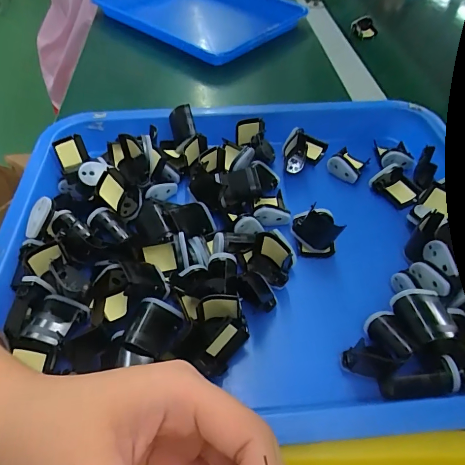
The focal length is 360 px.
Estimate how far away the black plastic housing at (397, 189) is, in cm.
36.5
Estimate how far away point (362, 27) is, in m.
0.624
